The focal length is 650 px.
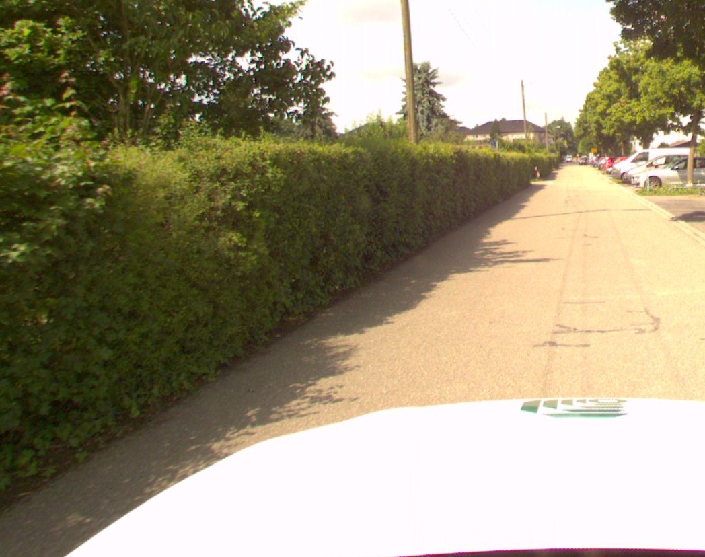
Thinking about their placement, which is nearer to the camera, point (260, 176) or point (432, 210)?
point (260, 176)

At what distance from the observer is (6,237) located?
12.6ft

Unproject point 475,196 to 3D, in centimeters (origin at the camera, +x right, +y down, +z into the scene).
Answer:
(302, -192, 1634)

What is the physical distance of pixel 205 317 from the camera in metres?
5.35

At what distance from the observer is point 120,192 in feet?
14.6

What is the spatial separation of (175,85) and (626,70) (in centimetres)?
3455

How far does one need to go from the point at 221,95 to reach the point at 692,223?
974cm

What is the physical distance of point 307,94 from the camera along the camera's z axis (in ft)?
26.8

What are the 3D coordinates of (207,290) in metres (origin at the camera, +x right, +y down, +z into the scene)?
(-0.93, 0.05, 5.25)

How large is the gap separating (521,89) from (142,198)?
4677 cm

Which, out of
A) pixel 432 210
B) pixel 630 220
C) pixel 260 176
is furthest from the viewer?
pixel 630 220

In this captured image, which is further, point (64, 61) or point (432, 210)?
point (432, 210)

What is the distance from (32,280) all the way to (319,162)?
11.3ft

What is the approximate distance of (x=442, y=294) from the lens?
7.36 metres

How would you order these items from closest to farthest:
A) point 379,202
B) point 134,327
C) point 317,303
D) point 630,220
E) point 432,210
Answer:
point 134,327, point 317,303, point 379,202, point 432,210, point 630,220

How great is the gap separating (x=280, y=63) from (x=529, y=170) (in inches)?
1103

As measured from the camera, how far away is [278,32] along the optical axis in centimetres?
742

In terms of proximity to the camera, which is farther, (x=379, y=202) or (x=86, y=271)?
(x=379, y=202)

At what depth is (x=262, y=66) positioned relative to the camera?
9.01 m

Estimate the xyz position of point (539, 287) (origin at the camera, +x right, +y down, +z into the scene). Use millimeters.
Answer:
(2090, 157, 7333)

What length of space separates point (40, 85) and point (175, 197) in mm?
4026

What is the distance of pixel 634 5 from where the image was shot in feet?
42.7

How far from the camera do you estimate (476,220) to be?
49.4 feet
